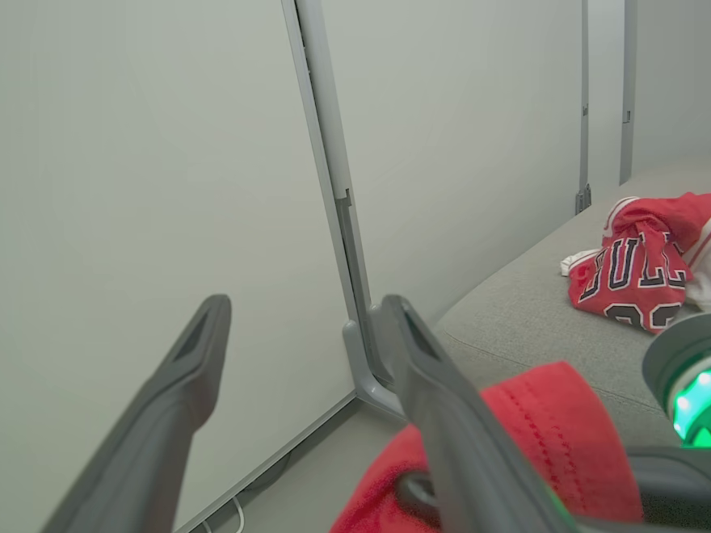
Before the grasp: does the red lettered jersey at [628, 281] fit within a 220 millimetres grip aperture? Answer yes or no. yes
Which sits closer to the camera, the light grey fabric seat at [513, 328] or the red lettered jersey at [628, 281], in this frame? Looks like the red lettered jersey.
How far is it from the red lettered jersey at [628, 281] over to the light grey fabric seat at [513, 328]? Looks like 0.132 metres.
